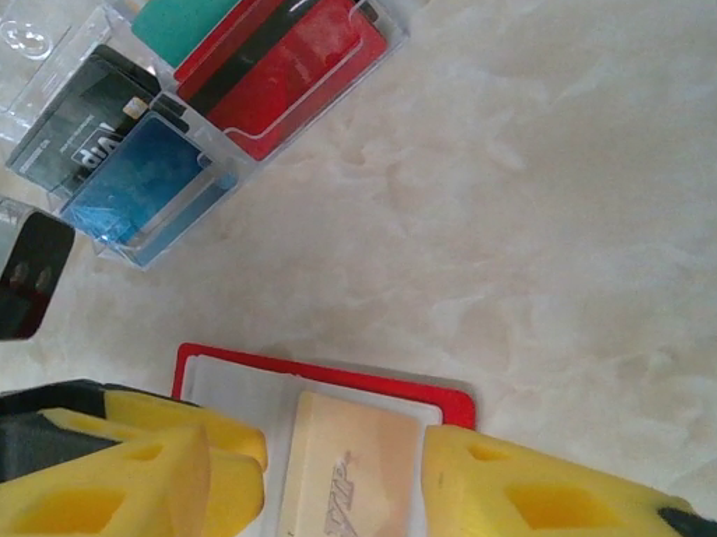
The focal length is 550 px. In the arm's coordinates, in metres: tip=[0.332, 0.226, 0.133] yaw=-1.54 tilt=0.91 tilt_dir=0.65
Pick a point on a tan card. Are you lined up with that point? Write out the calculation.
Tan card: at (351, 463)
Where the gripper would land, going straight down: (528, 417)
Gap right in the image ≈ -0.067 m
Gap up in the image ≈ -0.019 m
Image right, in the arm's axes = (cos(yaw), sin(yaw)) = (cos(-1.54), sin(-1.54)) = (0.031, -1.000)
Image up, in the arm's axes = (-sin(yaw), cos(yaw)) = (1.000, 0.031)
Move = gap right × image right + gap up × image up = -0.067 × (0.031, -1.000) + (-0.019) × (1.000, 0.031) = (-0.021, 0.066) m
New position = tip + move = (0.332, 0.226) + (-0.021, 0.066) = (0.311, 0.292) m
Length of the move = √((-0.021)² + 0.066²) = 0.069 m
Lined up (within 0.02 m)? 0.069 ≥ 0.02, so no
